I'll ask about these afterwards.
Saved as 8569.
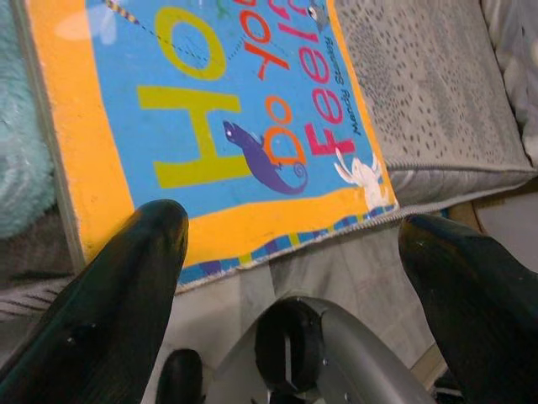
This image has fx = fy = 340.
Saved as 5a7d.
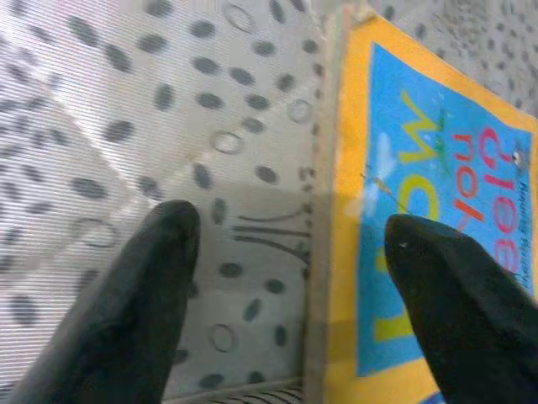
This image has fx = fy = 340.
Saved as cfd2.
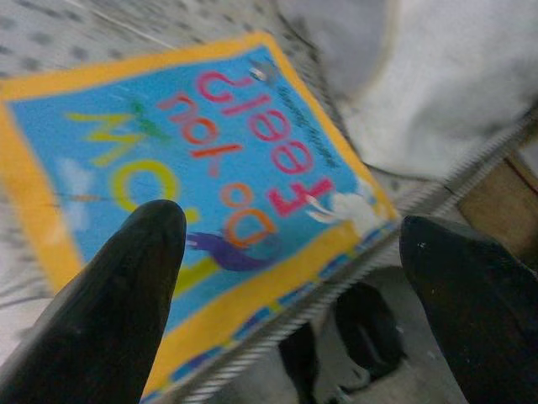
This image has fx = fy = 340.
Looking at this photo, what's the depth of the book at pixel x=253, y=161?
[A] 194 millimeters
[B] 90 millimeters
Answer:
A
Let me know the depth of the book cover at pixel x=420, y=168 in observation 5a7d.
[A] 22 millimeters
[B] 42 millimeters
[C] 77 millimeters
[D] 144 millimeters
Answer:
D
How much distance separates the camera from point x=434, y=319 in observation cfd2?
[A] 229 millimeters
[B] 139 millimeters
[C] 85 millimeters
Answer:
C
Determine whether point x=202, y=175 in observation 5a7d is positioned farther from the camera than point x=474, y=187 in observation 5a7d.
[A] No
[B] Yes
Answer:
A
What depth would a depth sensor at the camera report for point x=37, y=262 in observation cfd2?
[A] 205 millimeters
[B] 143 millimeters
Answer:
B
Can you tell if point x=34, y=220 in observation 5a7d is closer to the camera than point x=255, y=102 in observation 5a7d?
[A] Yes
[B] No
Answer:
A
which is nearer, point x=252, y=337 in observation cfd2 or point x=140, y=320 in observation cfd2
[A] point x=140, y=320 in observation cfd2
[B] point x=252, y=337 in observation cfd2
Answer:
A
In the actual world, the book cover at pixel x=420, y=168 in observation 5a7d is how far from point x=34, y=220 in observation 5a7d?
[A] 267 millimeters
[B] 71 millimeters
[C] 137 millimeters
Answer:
C
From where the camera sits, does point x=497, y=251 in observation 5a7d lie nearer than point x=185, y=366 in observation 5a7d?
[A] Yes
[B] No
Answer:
B
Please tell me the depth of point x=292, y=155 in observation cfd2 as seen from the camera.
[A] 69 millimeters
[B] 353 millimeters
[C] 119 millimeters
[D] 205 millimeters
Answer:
D
